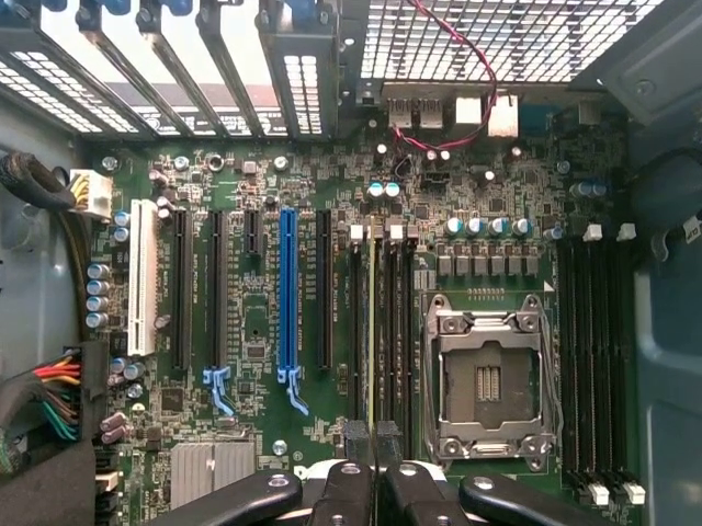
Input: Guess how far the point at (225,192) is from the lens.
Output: 257 millimetres
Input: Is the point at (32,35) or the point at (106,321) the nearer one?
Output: the point at (32,35)
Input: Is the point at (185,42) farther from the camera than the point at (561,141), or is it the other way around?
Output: the point at (561,141)
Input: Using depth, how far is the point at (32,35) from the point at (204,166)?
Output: 111 millimetres
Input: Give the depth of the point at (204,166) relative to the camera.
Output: 258 millimetres
